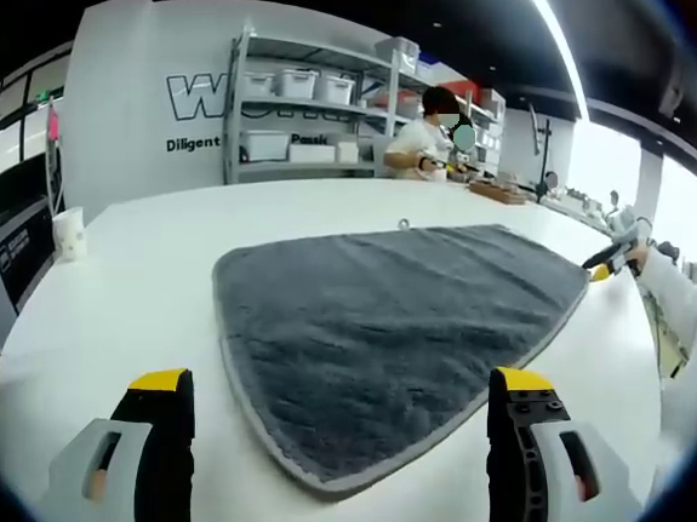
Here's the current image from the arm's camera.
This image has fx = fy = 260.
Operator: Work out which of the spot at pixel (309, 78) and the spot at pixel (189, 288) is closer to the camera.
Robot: The spot at pixel (189, 288) is closer.
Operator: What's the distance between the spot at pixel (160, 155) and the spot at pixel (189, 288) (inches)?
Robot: 92.4 inches or so.
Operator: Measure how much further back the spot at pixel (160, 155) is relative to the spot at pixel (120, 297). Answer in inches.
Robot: The spot at pixel (160, 155) is 60.0 inches farther back.
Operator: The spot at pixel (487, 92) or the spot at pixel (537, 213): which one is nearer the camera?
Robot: The spot at pixel (537, 213) is nearer.
